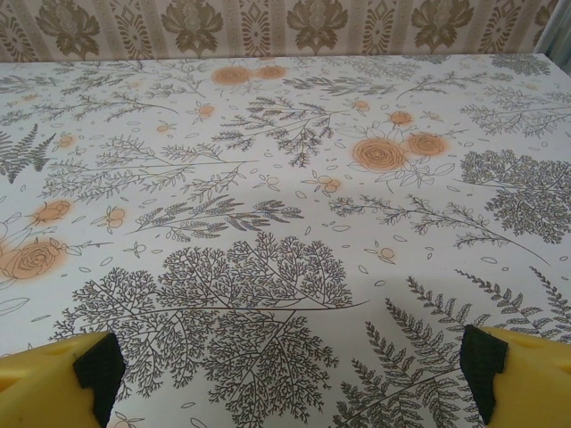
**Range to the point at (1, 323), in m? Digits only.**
0.180

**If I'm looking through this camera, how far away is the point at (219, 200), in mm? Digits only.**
237

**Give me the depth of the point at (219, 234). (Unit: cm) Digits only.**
21.7

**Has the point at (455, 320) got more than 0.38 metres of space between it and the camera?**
No.

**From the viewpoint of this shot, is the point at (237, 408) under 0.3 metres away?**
Yes.

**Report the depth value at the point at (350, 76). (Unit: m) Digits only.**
0.349

